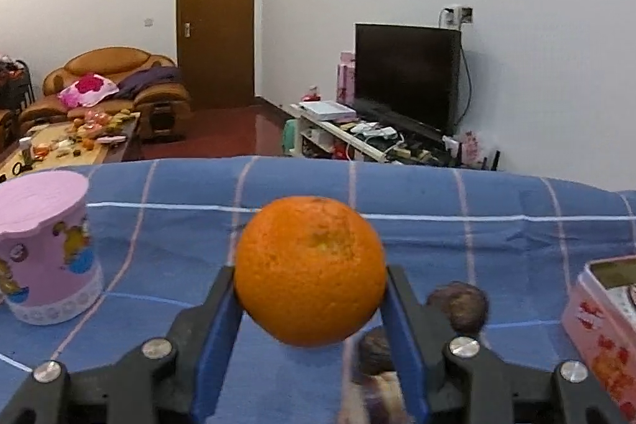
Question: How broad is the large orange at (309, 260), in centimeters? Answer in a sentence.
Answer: The breadth of the large orange at (309, 260) is about 4 cm.

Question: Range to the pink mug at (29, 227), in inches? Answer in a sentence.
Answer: From the viewpoint of this photo, the pink mug at (29, 227) is 7 in away.

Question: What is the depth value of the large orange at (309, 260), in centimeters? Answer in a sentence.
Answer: The camera is separated from the large orange at (309, 260) by 10 cm.

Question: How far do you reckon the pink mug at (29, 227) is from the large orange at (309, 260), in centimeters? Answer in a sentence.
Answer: The vector from the pink mug at (29, 227) to the large orange at (309, 260) has a length of 18 cm.

